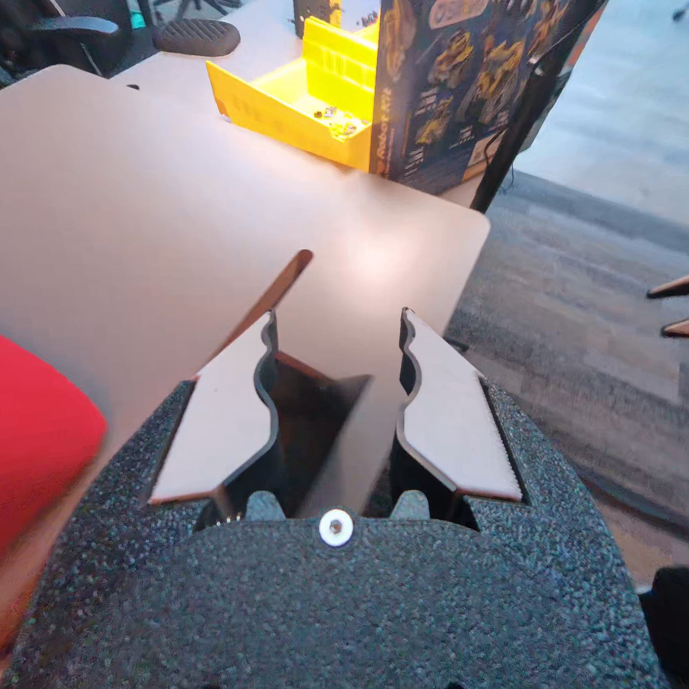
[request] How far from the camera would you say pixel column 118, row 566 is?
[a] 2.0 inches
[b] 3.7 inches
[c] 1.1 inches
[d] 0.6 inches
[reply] a
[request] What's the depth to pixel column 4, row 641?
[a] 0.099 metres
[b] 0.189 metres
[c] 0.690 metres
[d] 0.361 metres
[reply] b
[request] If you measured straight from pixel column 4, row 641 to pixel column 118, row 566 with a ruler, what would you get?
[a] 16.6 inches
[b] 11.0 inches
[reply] b
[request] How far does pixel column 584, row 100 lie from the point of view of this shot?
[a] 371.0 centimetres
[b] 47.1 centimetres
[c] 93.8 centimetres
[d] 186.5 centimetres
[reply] d
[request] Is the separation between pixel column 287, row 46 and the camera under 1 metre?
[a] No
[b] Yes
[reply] b
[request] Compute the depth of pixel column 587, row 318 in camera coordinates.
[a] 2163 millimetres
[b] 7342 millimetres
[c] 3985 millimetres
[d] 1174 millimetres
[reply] d
